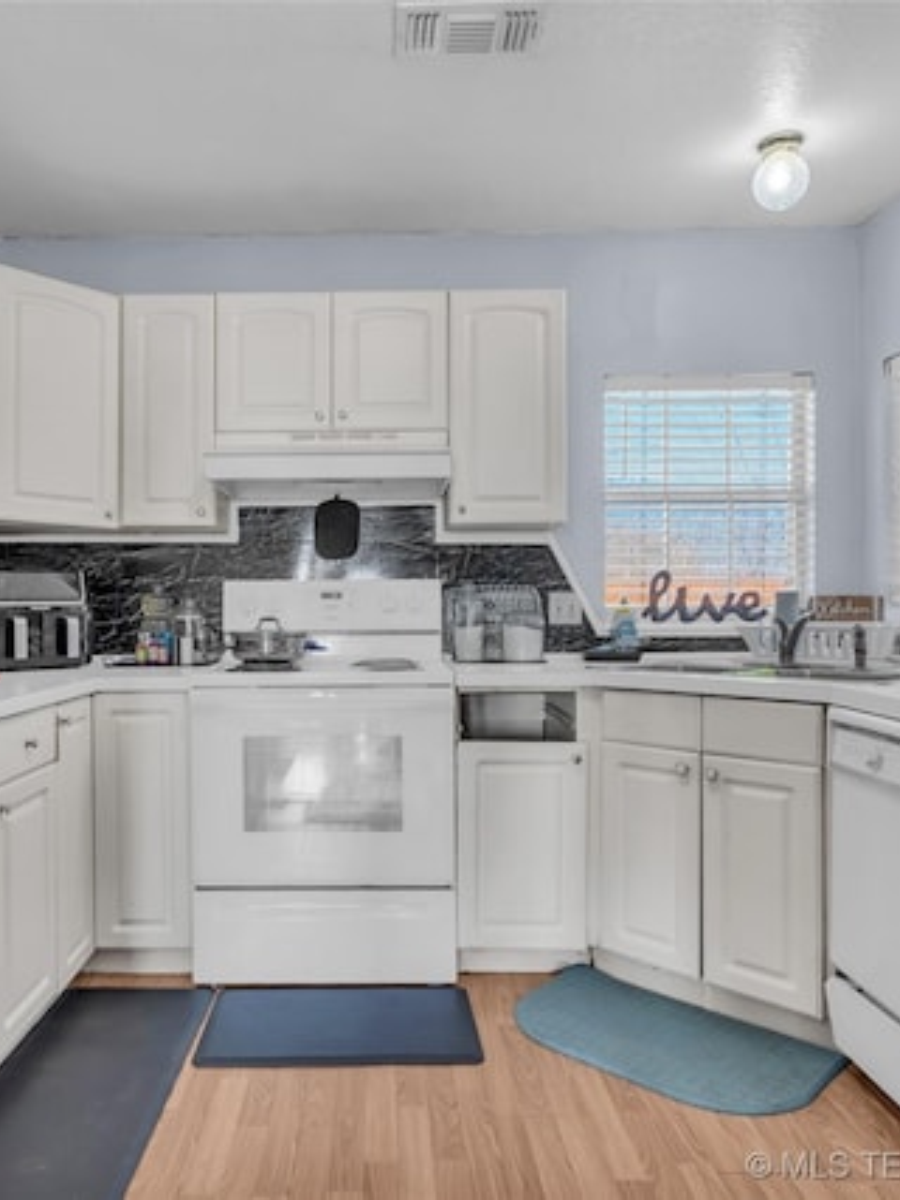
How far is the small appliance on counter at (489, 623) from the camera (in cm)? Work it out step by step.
Edge pixels: (445, 624), (547, 624)
True span ≈ 37.9 cm
Span in pixels = 547 - 445 = 102 px
Focal length ≈ 840 px
Depth = focal length · true span / span in pixels = 840 · 37.9 / 102 = 312.1 cm
